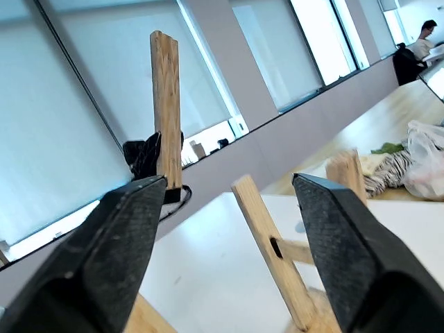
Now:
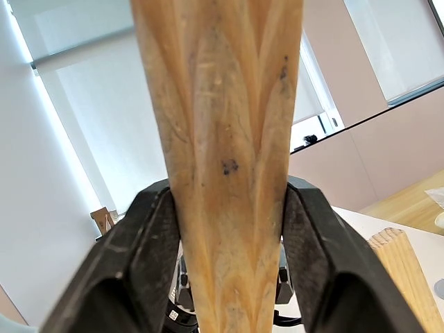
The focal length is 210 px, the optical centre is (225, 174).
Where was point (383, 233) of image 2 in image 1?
[241, 180]
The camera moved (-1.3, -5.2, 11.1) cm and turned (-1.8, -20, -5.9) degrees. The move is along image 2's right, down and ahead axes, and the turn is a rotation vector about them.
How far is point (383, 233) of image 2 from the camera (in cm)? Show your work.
In image 1: (241, 180)
Lens distortion: small
Without the rotation = (241, 180) rotated by (1.8, 20, 5.9) degrees = (319, 179)
Shift in x = 319 − 383 = -64 px
Pixels from centre = 319 − 225 = 94 px
Depth = (focal length × move right − pixels from centre × move ahead) / shift = (210 × (-1.3) − 94 × 11.1) / (-64) = (-273 − 1043.4) / (-64) = -1316.4 / (-64) = 20.6 cm
